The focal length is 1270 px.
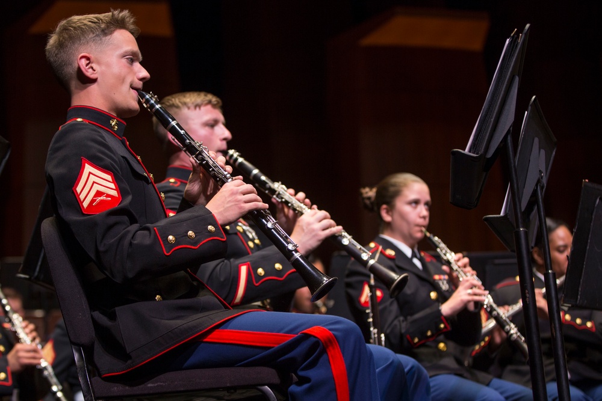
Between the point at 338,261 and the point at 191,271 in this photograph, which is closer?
the point at 191,271

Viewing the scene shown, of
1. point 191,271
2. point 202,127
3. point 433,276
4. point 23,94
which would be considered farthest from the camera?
point 23,94

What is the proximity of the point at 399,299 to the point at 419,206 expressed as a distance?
2.51ft

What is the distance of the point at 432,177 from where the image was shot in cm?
1327

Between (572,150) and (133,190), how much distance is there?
10392 millimetres

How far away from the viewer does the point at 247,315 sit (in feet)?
10.7

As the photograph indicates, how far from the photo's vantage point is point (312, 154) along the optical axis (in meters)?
14.2

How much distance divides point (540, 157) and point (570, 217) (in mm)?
9156

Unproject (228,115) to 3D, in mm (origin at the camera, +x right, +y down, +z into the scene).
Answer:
(-825, -966, 14406)

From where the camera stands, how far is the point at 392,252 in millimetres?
6359

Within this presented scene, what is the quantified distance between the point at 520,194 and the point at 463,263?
91.8 inches

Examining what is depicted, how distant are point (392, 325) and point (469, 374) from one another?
482mm

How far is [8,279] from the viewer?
880 cm

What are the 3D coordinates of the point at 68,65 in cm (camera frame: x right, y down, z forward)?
(-69, -40, 374)

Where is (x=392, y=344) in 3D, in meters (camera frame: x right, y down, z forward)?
(0.41, 0.64, 5.67)

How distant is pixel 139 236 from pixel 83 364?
1.14 ft

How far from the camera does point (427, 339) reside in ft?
18.4

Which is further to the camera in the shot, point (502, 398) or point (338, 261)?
point (338, 261)

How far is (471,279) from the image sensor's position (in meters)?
5.67

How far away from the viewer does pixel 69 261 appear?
3.20 meters

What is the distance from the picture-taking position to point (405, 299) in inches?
236

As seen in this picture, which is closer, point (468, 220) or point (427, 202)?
point (427, 202)

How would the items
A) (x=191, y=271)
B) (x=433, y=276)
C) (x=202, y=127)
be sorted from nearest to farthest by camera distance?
(x=191, y=271)
(x=202, y=127)
(x=433, y=276)
